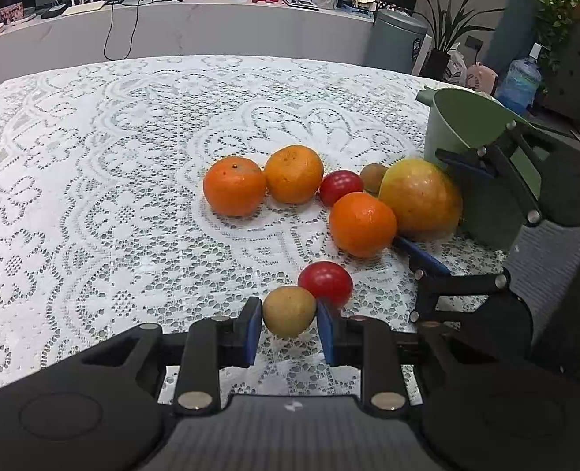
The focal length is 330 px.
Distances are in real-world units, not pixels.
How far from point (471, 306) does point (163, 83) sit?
41.1 cm

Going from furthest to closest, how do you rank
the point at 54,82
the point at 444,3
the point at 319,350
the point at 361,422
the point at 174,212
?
the point at 444,3
the point at 54,82
the point at 174,212
the point at 319,350
the point at 361,422

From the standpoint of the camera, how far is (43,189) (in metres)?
0.221

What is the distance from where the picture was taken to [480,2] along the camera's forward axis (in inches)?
59.40

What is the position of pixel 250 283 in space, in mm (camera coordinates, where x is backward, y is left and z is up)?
(-207, 25, -31)

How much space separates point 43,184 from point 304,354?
0.829 feet

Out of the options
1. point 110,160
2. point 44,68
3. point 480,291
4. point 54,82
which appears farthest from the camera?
point 44,68

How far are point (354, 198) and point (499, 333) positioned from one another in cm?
12.5

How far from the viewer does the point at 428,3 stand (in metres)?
1.474

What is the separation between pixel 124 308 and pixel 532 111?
9.635 feet

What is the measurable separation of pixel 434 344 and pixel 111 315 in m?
0.173

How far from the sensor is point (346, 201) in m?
0.214

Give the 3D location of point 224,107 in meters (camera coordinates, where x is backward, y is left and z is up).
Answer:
(-0.339, 0.072, 0.141)

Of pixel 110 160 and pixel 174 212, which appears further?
pixel 110 160

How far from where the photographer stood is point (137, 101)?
32.6cm

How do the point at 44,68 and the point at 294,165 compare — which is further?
the point at 44,68

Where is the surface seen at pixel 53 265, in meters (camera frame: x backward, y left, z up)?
(-0.182, 0.162, -0.022)

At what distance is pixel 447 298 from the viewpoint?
0.220 meters

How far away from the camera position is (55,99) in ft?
1.022

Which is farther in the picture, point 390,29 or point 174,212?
point 390,29

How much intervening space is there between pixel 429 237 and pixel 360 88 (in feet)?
0.992

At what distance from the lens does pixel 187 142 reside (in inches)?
11.33

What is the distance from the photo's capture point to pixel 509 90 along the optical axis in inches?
72.05
